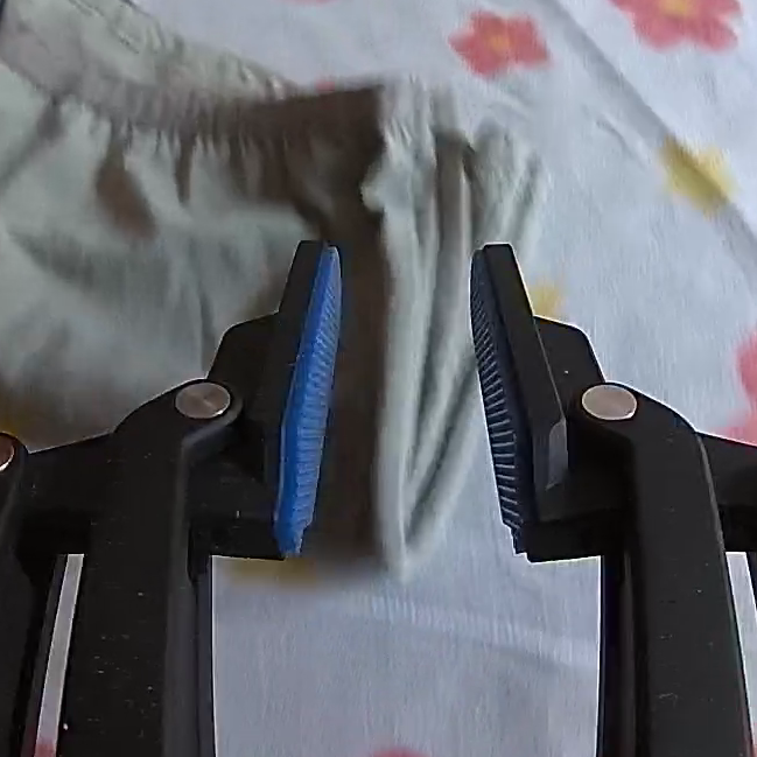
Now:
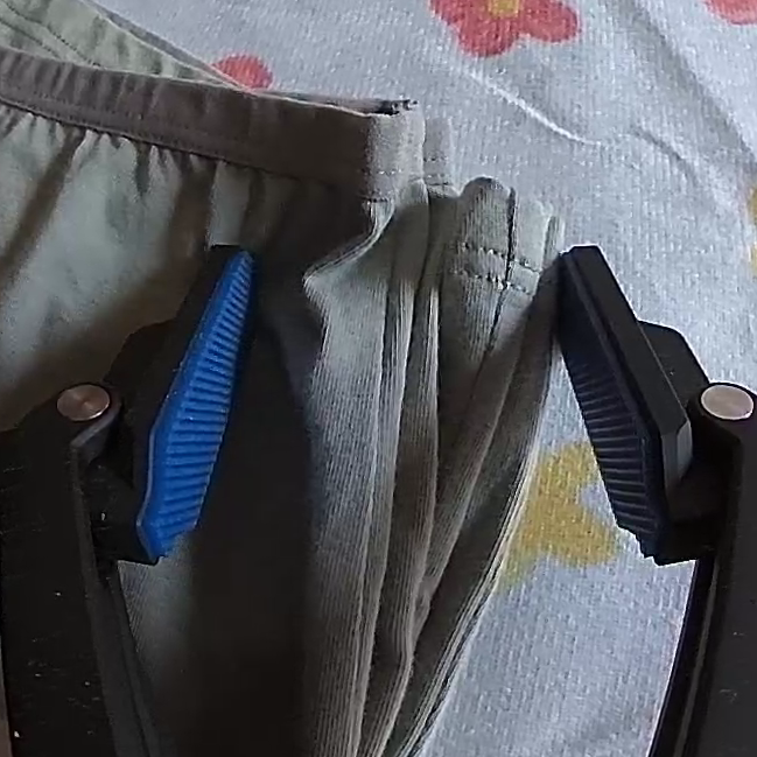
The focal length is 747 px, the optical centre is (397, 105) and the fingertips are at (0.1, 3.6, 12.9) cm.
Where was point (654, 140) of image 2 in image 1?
[598, 121]
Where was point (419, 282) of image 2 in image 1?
[459, 223]
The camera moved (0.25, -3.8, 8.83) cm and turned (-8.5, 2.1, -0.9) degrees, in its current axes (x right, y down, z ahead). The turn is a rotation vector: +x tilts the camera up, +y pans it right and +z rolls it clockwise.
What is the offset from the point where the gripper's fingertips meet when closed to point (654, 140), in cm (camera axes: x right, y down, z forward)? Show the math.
Same point in image 1: (598, 121)
Lens distortion: small
Corrected for the turn = (598, 121) rotated by (8.5, -2.1, 0.9) degrees = (571, 13)
Disparity in y = 13 - 140 = -127 px
Pixels from centre = 13 - 105 = -92 px
Depth = (focal length * move down - pixels from centre * move ahead) / disparity = (747 * (-3.8) - (-92) * 8.83) / (-127) = (-2838.6 - (-812.36)) / (-127) = -2026.24 / (-127) = 16.0 cm
Right of the camera ≈ 5.8 cm
Down from the camera ≈ 0.8 cm
From the fingertips = (right, down, depth) - fingertips = (5.8, 0.8, 16.0) - (0.1, 3.6, 12.9) = (5.7, -2.8, 3.1) cm
If I closed now, would that point be between the fingertips? no
